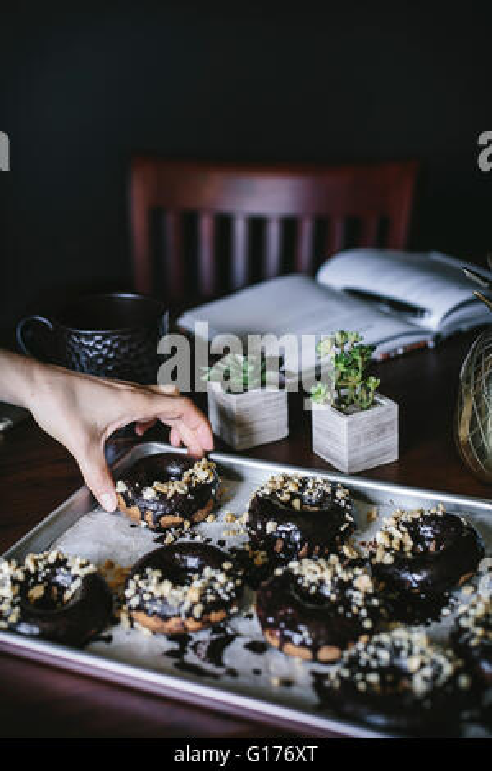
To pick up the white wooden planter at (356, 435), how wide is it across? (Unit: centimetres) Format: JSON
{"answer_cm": 4.7}
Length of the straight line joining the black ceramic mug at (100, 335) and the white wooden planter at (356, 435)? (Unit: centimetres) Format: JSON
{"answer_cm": 22.2}
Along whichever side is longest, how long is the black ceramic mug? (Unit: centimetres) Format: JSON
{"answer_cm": 12.4}
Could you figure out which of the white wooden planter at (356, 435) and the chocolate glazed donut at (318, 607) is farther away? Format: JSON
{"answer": "white wooden planter"}
